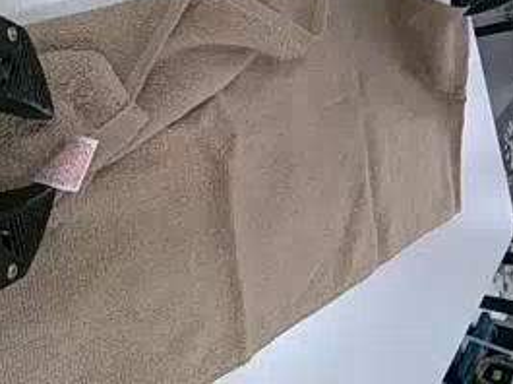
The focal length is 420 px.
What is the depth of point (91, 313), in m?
0.237
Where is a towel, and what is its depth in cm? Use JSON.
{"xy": [268, 99], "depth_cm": 33.2}
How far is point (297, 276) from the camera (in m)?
0.343
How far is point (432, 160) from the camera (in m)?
0.503
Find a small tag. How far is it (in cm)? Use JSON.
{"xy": [62, 175], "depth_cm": 22.1}
